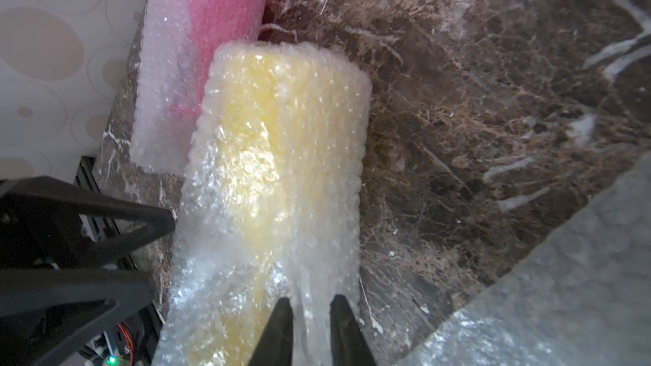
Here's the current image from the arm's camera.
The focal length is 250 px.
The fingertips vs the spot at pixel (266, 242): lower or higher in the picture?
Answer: Lower
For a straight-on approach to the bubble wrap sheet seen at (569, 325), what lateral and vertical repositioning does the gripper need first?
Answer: Right by 118 millimetres, down by 24 millimetres
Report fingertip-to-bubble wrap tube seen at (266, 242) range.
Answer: 44 millimetres
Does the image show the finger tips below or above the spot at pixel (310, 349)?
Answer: Above
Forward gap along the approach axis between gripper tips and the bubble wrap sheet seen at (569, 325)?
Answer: 11 millimetres
